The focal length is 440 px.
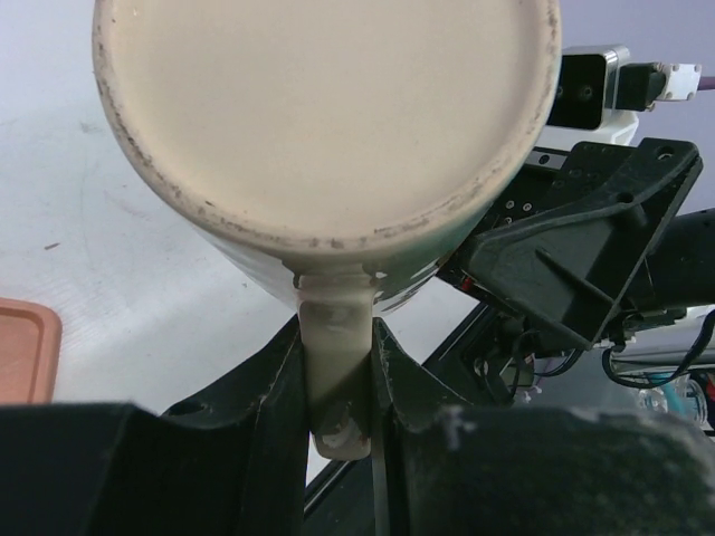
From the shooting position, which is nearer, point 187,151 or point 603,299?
point 187,151

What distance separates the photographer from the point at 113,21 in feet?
0.295

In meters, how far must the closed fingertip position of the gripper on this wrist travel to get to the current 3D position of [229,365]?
0.348

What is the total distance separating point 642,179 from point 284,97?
17.1 cm

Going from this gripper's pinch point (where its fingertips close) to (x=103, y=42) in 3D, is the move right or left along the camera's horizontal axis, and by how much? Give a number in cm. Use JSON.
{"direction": "left", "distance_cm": 4.7}

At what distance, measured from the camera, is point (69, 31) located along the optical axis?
0.452 meters

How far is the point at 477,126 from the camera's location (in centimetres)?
8.9

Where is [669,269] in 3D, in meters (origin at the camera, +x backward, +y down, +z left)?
(-0.249, -0.002, -0.180)

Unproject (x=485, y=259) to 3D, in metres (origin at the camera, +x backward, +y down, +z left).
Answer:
(-0.160, -0.005, -0.047)

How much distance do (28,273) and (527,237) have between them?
415mm

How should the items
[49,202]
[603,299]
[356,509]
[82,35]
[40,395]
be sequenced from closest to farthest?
[356,509] < [603,299] < [40,395] < [49,202] < [82,35]

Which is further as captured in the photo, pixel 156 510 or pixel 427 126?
pixel 427 126

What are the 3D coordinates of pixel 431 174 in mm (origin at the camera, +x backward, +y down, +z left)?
(-87, -20, -15)

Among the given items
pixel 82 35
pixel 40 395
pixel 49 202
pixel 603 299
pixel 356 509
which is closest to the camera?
pixel 356 509

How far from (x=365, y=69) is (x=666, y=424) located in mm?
81

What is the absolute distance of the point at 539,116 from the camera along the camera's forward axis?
89mm

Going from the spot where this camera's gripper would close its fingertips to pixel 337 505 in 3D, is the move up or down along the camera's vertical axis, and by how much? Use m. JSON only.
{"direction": "down", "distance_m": 0.018}

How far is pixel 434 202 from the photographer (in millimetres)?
86

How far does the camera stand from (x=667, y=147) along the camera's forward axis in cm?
19.3

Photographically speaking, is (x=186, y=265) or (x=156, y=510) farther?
(x=186, y=265)

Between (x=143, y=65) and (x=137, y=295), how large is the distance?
1.261ft

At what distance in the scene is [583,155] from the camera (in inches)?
9.08

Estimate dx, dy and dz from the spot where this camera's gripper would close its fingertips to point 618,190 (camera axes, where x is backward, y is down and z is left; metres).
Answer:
(-0.039, -0.053, -0.119)

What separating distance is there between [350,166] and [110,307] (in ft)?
1.319

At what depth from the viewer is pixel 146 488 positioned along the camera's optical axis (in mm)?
31

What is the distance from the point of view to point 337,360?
101 mm
